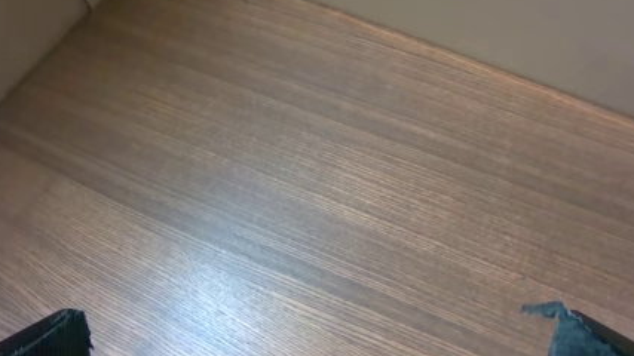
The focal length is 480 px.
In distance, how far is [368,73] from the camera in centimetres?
46.1

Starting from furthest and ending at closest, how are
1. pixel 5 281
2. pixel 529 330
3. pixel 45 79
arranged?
pixel 45 79 → pixel 5 281 → pixel 529 330

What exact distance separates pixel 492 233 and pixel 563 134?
0.389ft

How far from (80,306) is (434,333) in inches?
10.71

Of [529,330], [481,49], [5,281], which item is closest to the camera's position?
[529,330]

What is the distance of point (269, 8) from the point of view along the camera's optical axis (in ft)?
1.663

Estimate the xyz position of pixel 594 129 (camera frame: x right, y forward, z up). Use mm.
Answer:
(246, 419, 43)

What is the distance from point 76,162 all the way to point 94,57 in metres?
0.123

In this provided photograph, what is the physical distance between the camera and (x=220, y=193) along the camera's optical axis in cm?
41.6

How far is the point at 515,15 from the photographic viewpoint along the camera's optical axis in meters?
0.398

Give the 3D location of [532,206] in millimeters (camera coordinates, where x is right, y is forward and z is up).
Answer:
(176, 392, -24)

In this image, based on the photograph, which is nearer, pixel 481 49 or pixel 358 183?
pixel 358 183

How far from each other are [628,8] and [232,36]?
35.1 centimetres

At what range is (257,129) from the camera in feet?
1.451

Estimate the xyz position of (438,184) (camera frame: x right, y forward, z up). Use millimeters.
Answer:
(103, 406, -5)

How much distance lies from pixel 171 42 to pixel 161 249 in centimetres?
22.4

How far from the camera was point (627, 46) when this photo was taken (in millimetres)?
369

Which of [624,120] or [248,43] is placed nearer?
[624,120]

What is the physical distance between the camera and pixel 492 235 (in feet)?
1.258

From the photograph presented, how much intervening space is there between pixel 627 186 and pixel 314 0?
34.4 centimetres

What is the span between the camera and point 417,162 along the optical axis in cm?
41.6

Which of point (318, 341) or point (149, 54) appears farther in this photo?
point (149, 54)

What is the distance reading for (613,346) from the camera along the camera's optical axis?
0.077 meters
